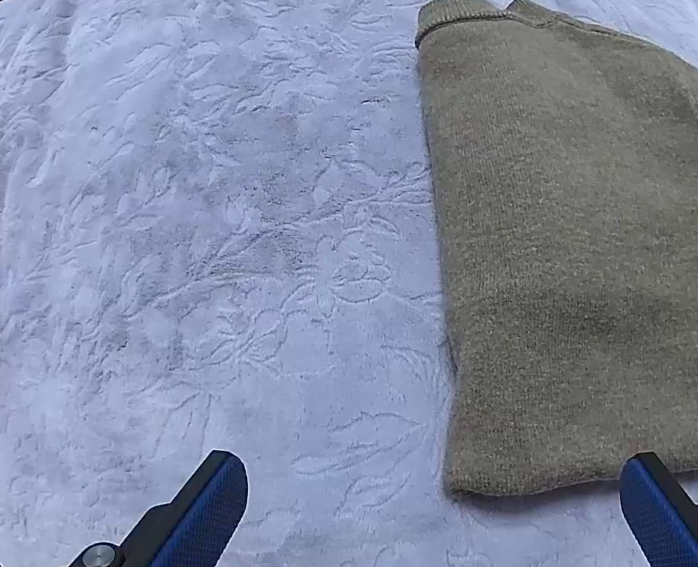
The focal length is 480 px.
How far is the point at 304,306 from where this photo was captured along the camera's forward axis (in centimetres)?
26.2

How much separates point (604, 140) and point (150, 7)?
38.1 centimetres

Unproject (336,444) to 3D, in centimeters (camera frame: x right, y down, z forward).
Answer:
(-0.8, 8.0, 23.5)

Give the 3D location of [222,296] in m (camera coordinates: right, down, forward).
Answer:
(-0.072, 0.007, 0.269)

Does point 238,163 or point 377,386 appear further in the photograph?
point 238,163

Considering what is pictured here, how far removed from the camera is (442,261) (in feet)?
0.81

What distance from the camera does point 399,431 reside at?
0.766 feet

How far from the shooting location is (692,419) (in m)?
0.19

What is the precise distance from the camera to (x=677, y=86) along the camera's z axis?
0.25m

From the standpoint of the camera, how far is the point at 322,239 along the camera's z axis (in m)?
0.27

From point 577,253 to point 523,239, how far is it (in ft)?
0.10

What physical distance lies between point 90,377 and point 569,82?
35.3 cm

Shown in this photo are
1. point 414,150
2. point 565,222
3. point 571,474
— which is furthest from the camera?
point 414,150

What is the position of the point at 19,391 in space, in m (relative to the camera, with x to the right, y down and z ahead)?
(-0.229, 0.066, 0.269)

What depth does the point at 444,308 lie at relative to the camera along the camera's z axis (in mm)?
238

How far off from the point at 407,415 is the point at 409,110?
0.618 ft

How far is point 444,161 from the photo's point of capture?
263 millimetres

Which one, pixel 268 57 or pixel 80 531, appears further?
pixel 268 57

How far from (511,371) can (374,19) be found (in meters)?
0.27

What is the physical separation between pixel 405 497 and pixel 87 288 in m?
0.23

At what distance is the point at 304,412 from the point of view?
243 millimetres

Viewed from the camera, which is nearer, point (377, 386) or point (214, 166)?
point (377, 386)

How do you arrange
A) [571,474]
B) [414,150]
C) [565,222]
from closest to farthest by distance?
[571,474], [565,222], [414,150]
